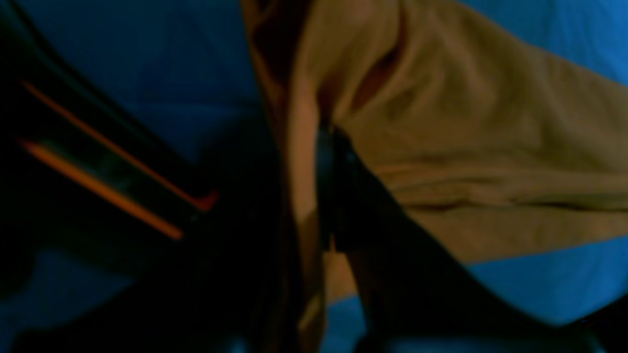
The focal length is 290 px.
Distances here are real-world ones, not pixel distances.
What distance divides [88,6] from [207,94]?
0.149 feet

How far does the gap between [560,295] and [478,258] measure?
0.420 ft

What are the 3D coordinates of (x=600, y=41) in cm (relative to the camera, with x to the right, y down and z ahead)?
(20.1, -9.5, 19.9)

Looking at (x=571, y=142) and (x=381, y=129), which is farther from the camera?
(x=571, y=142)

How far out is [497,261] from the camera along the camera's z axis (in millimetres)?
205

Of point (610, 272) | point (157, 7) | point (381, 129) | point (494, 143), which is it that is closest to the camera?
point (157, 7)

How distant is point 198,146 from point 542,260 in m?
0.263

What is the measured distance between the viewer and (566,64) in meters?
0.187

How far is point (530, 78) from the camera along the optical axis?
0.550ft

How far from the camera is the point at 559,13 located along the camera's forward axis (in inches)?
7.03

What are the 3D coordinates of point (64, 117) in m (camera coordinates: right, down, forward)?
(-0.077, -0.018, 0.088)

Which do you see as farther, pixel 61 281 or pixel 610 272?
pixel 610 272

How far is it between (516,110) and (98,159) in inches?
8.18

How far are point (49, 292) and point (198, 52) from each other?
0.357 feet

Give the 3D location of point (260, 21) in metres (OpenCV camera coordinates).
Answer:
(-0.021, -0.060, 0.111)

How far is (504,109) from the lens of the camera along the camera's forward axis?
0.167 metres

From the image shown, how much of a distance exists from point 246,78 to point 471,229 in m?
0.165

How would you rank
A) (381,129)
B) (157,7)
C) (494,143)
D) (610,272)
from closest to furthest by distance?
(157,7), (381,129), (494,143), (610,272)

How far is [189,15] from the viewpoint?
0.106 metres

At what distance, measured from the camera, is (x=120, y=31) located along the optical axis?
100mm

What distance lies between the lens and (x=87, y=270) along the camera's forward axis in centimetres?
11.4

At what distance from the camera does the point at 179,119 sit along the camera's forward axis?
11.3 centimetres
